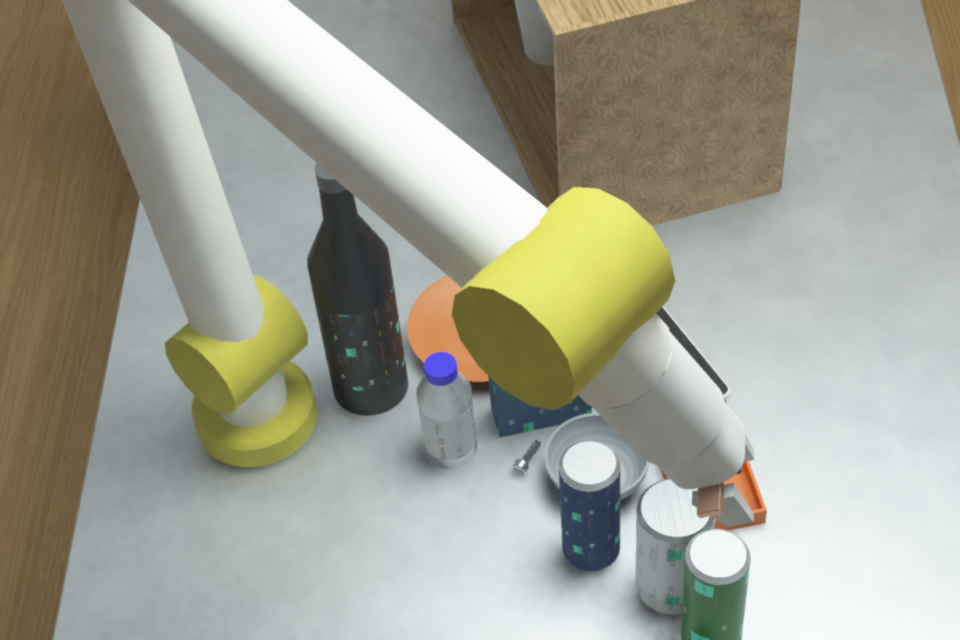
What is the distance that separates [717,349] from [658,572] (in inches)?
12.61

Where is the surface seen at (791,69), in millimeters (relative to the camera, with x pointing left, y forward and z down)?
(-314, 1670, -253)

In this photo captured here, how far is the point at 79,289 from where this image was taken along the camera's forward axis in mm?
3045

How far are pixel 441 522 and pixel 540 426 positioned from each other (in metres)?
0.141

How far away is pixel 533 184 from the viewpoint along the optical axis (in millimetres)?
1824

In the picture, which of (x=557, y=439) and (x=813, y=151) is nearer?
(x=557, y=439)

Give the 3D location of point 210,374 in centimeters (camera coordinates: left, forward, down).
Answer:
(24.5, 150.4, 4.9)

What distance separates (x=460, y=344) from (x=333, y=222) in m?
0.269

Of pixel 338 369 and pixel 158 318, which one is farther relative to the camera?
pixel 158 318

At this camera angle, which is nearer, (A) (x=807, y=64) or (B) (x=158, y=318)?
(B) (x=158, y=318)

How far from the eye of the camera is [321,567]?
1.519m

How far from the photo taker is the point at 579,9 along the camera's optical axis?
1.568 meters

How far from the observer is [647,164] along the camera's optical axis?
170.7 cm

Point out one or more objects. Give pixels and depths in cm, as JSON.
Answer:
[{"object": "bolt", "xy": [523, 462], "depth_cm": 156.5}]

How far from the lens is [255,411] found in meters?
1.572

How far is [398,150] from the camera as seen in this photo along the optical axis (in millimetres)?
1007

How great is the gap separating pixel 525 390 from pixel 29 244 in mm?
2336

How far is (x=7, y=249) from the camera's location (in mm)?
3125
